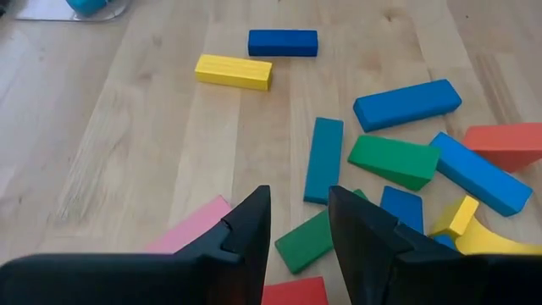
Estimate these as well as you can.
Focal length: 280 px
> If the gripper ignored the item closer to the image's top edge, which of the pink block seen at (206,217) or the green block seen at (403,161) would it pick?
the pink block
> If the robot exchanged the positions of the pink block seen at (206,217) and the red block seen at (303,291), would the red block seen at (303,291) appear on the right or left of the pink block seen at (206,217)?
left
> Adding atmospheric haze in post, where far objects fade toward gray, which of the yellow block seen at (230,71) or the red block seen at (303,291) would keep more of its original color?
the red block
> After mirroring the image horizontally, which of the two has the larger x coordinate, the yellow block seen at (230,71) or the green block seen at (403,161)?
the yellow block
> If the pink block seen at (206,217) is dragged toward the green block seen at (403,161), which side of the pink block seen at (206,217) trails, left or right?
left
> A caption banner slides in from one edge of the photo. From which edge, bottom or top, must it come to cover the red block seen at (303,291) before the green block seen at (403,161)?
bottom
